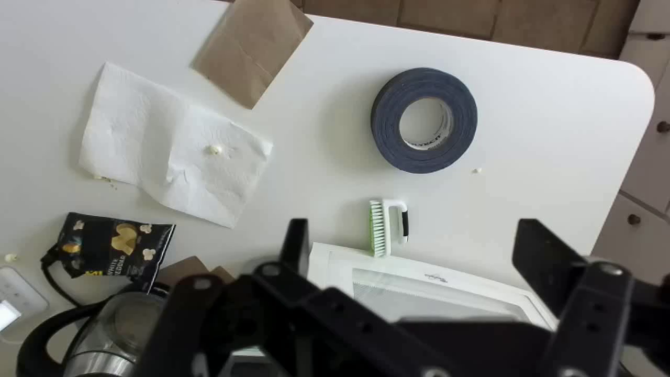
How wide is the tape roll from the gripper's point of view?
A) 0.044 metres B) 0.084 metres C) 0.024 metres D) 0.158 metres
D
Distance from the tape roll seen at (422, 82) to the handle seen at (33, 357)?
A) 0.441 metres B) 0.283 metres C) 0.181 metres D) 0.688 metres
D
